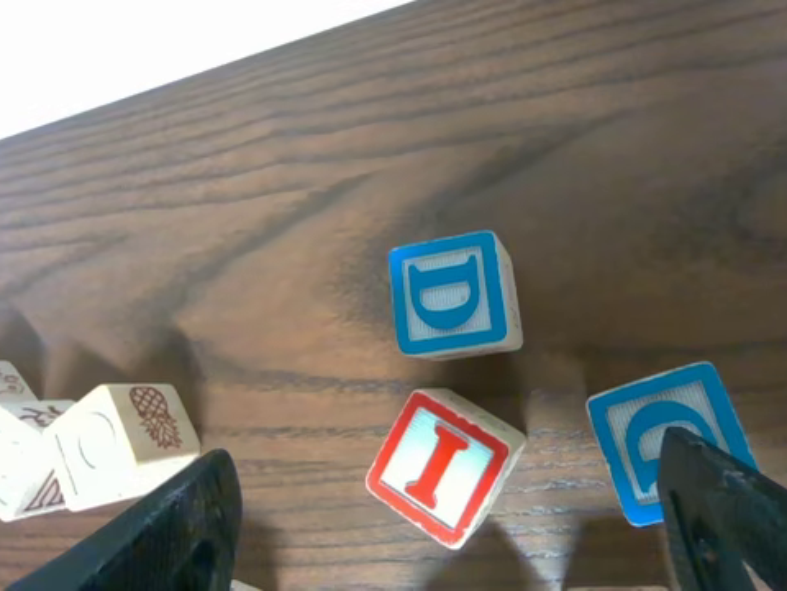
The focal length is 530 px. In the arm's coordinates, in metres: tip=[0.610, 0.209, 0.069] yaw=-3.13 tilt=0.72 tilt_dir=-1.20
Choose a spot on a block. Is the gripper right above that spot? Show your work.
Block: at (450, 450)
Going straight down, the gripper lands at: (479, 470)
Error right in the image ≈ -0.008 m
Error up in the image ≈ 0.005 m
Image right, in the arm's axes = (cos(yaw), sin(yaw)) = (cos(-3.13), sin(-3.13)) = (-1.000, -0.012)
Image up, in the arm's axes = (-sin(yaw), cos(yaw)) = (0.012, -1.000)
Move = error right × image right + error up × image up = -0.008 × (-1.000, -0.012) + 0.005 × (0.012, -1.000) = (0.008, -0.005) m
Goal = tip + move = (0.610, 0.209) + (0.008, -0.005) = (0.618, 0.204) m
Length of the move = √(0.008² + (-0.005)²) = 0.009 m
Lined up (within 0.02 m)? 0.009 < 0.02, so yes
